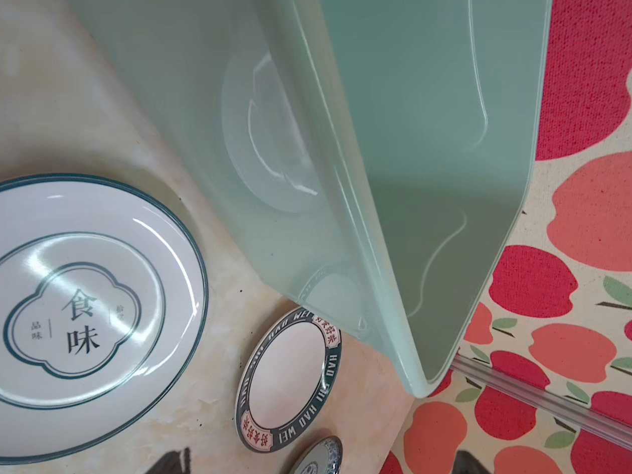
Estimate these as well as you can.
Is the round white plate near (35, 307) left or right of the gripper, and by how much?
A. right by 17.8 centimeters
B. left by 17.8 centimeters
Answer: B
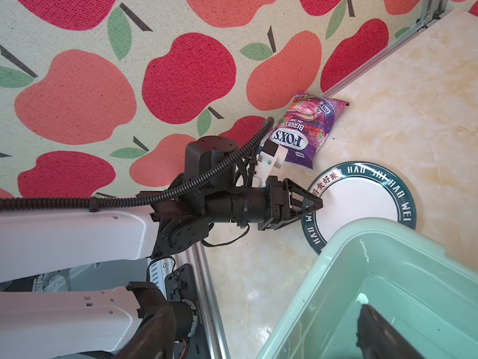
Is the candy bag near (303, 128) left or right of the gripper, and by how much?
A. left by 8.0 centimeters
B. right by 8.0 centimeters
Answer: B
